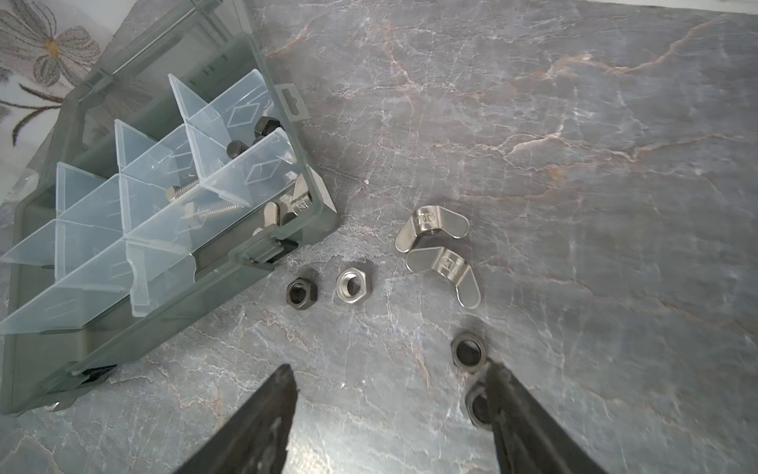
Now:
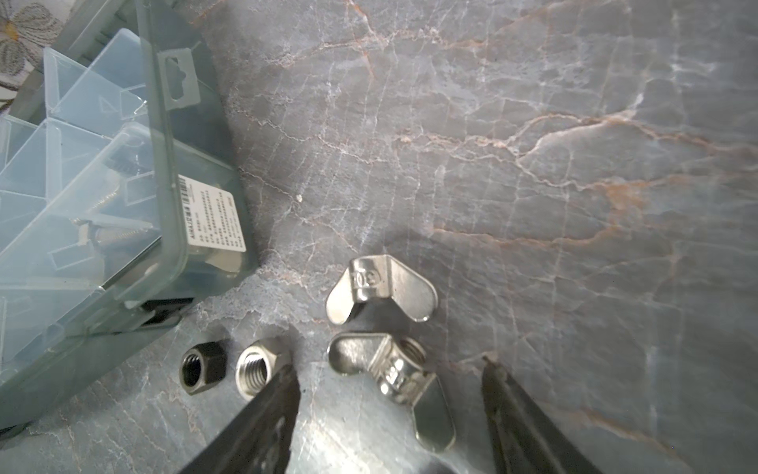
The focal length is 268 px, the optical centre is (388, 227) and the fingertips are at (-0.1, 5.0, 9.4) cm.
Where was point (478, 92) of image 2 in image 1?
[480, 120]
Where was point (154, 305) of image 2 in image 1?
[285, 243]
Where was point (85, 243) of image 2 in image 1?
[192, 216]
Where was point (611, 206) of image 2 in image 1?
[551, 178]
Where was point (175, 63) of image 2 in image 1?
[288, 92]
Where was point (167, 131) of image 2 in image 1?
[293, 134]
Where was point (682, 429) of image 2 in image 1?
[586, 275]
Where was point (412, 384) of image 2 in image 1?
[459, 269]
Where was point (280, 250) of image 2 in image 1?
[354, 215]
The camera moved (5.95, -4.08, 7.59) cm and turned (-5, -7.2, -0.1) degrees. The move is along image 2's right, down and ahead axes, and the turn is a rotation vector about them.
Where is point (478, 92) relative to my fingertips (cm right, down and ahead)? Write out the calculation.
Match in image 1: (480, 120)
Lens distortion: small
Without the rotation = (480, 120) rotated by (5, 7.2, 0.1) degrees = (525, 85)
Shift in x = 525 - 478 = 47 px
Pixels from centre = 525 - 388 = 137 px
Depth = (focal length * move right - pixels from centre * move ahead) / shift = (268 * 5.95 - 137 * 7.59) / 47 = (1594.6 - 1039.83) / 47 = 554.77 / 47 = 11.8 cm
Right of the camera ~ 3.9 cm
Down from the camera ~ -5.5 cm
From the fingertips = (right, down, depth) - fingertips = (3.9, -5.5, 11.8) - (-0.1, 5.0, 9.4) = (4.0, -10.5, 2.4) cm
Is that point where the fingertips would close? no
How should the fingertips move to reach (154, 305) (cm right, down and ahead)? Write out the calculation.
Match in image 1: (285, 243)
Lens distortion: small
Without the rotation = (285, 243) rotated by (5, 7.2, 0.1) degrees = (322, 219)
Shift in x = 322 - 154 = 168 px
Pixels from centre = 322 - 388 = -66 px
Depth = (focal length * move right - pixels from centre * move ahead) / shift = (268 * 5.95 - (-66) * 7.59) / 168 = (1594.6 - (-500.94)) / 168 = 2095.54 / 168 = 12.5 cm
Right of the camera ~ -11.0 cm
Down from the camera ~ 3.4 cm
From the fingertips = (right, down, depth) - fingertips = (-11.0, 3.4, 12.5) - (-0.1, 5.0, 9.4) = (-10.9, -1.6, 3.1) cm
Is that point where the fingertips would close? no
